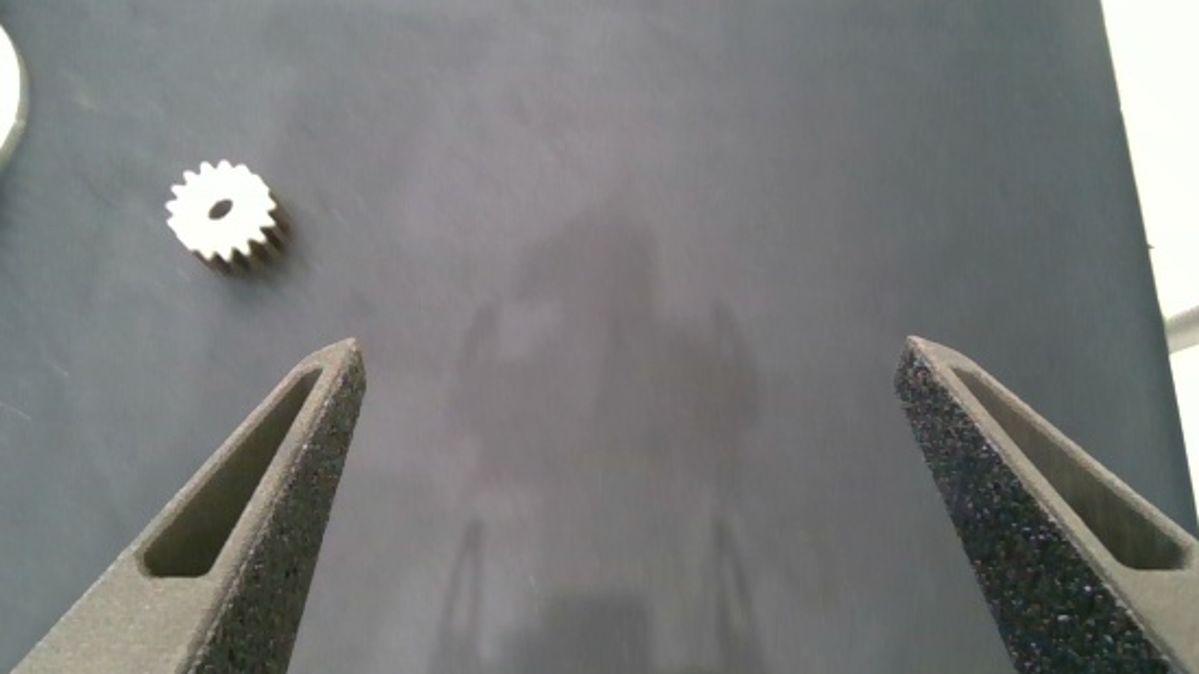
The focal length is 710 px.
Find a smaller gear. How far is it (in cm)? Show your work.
Location: (229, 227)
Endpoints: (191, 170), (262, 264)
Span in the image = sqrt((262 - 191)^2 + (264 - 170)^2) = 118 px
Real span: about 4.7 cm
Depth = focal length * real span / span in the image = 710 * 4.7 / 118 = 28.3 cm
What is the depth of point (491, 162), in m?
0.326
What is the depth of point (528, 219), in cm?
31.9
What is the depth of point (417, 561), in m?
0.281
